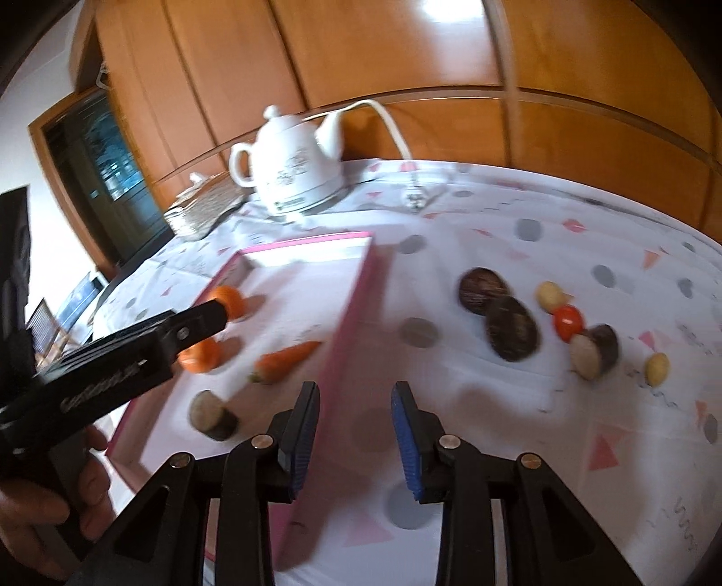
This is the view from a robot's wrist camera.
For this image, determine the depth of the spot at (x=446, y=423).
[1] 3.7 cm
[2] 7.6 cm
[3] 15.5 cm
3
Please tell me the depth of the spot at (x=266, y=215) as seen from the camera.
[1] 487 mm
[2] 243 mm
1
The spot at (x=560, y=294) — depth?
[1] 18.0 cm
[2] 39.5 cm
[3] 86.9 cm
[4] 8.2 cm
1
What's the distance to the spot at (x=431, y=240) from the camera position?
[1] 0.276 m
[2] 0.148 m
1
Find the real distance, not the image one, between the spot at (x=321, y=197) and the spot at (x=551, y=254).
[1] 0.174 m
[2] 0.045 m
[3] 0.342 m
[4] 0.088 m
3
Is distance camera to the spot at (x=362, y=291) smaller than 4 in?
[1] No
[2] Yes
1
